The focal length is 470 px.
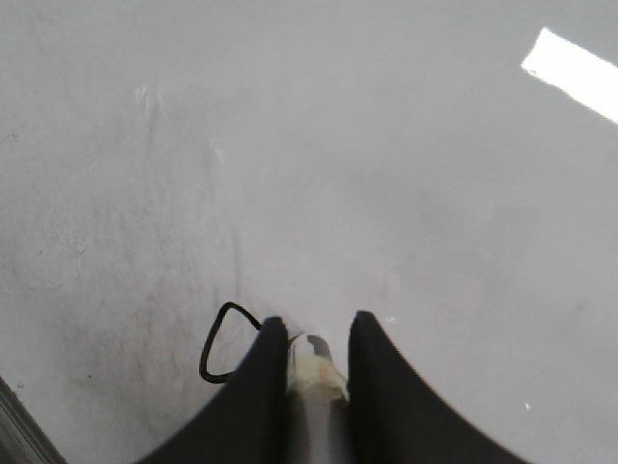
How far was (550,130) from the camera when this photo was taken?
182mm

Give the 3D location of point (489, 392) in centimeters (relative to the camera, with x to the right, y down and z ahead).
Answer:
(6.7, 6.5, 18.1)

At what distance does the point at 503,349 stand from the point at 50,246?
0.216 m

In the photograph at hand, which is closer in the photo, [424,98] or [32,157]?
[424,98]

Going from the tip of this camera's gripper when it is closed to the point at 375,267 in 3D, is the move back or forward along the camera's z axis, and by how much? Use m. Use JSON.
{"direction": "forward", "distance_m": 0.079}

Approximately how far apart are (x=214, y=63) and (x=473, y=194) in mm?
131

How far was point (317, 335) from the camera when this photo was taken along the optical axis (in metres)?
0.201

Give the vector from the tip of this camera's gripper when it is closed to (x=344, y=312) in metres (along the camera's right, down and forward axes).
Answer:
(0.013, 0.006, 0.081)

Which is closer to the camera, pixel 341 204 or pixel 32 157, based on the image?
pixel 341 204

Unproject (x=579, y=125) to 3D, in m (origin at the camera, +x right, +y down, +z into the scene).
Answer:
(0.100, -0.036, 0.179)

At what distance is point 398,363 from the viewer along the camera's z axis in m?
0.088

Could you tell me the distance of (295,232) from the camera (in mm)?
206

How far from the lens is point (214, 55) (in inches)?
8.77

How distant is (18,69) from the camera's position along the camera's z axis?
0.254 m

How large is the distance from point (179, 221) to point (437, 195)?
0.118 m

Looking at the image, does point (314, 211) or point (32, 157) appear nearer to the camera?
point (314, 211)

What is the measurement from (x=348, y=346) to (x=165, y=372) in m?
0.151

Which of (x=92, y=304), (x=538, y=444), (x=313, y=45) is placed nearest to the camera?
(x=538, y=444)

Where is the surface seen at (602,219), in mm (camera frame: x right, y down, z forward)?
(106, -1, 175)

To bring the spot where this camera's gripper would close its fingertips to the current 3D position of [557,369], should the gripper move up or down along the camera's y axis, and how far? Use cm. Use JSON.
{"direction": "down", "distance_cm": 2.3}

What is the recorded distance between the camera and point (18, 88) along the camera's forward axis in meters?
0.253

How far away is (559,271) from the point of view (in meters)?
0.178

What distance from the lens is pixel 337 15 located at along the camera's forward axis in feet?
0.681

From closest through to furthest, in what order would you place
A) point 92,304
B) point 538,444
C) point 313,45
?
point 538,444 → point 313,45 → point 92,304

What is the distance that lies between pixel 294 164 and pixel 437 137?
0.203 feet

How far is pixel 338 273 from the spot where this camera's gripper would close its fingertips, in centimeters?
8.4

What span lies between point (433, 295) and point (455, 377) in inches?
1.27
